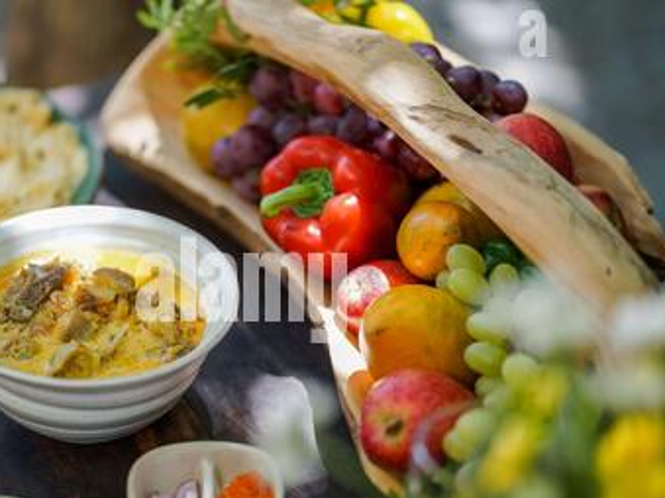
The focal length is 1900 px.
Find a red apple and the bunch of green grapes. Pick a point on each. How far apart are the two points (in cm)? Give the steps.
Red apple: pixel (410, 414), depth ≈ 100.8 cm
Bunch of green grapes: pixel (487, 336), depth ≈ 102.6 cm
Gap across the image ≈ 6.0 cm
Depth gap = 102.6 - 100.8 = 1.8 cm
Straight-line distance = √(gap across the image² + depth gap²) = √(6.0² + 1.8²) = 6.3 cm
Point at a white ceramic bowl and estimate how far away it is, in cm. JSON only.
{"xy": [91, 395], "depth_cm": 103.1}
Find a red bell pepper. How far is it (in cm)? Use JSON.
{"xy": [332, 200], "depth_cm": 117.2}
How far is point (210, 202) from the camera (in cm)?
126.7
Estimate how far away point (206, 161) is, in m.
1.304
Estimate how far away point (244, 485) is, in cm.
101.8
